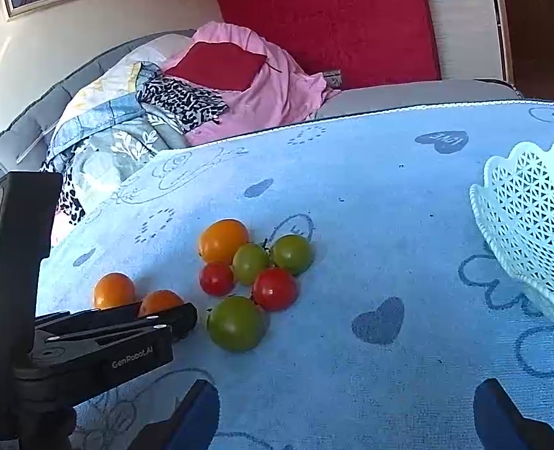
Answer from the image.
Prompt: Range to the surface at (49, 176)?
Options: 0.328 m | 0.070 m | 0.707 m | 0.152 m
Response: 0.152 m

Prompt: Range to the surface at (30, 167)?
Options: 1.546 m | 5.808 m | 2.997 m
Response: 1.546 m

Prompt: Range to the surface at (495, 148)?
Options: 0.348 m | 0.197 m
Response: 0.348 m

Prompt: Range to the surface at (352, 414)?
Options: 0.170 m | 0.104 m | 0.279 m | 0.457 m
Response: 0.170 m

